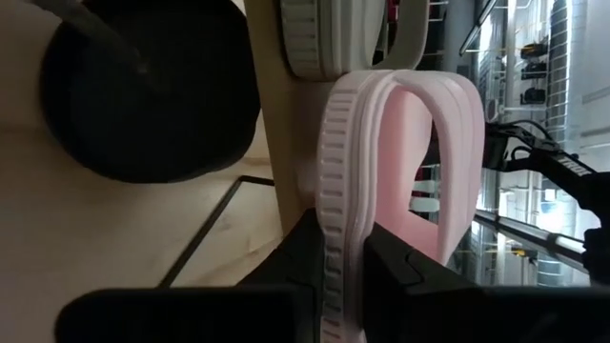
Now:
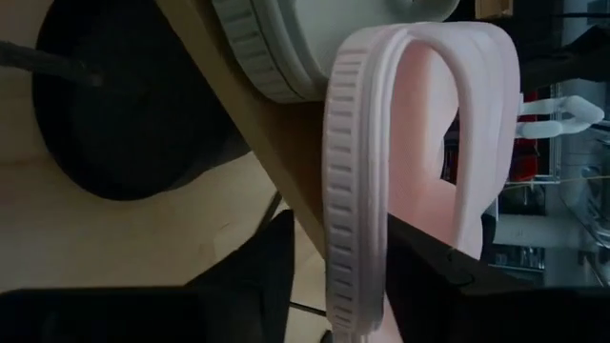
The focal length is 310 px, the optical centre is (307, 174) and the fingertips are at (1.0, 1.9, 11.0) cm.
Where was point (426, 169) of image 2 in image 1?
[403, 200]
